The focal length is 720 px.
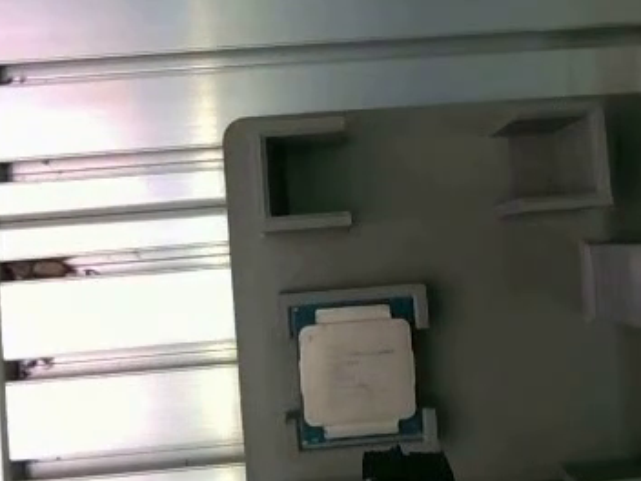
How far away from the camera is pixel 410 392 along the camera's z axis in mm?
275

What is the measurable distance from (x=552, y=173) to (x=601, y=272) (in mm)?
44

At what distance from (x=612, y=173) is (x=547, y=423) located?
10.5cm

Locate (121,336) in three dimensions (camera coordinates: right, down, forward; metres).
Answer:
(-0.080, 0.038, 0.297)

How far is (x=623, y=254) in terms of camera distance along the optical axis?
0.25 m

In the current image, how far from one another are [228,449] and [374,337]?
0.08 metres

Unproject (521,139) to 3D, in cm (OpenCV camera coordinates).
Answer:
(8.2, -4.1, 28.8)

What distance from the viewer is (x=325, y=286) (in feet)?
0.95

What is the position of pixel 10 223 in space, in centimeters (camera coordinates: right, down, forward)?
(-12.5, -0.7, 29.8)

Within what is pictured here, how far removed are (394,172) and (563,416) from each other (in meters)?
0.12

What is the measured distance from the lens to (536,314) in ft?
0.95

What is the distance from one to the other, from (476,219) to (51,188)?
17.2 cm

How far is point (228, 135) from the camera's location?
290mm

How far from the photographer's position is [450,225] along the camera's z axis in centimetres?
28.9

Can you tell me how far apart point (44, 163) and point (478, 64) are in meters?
0.18

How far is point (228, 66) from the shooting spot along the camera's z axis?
297 mm

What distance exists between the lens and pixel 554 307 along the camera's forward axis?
0.29 m

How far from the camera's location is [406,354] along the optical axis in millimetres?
275
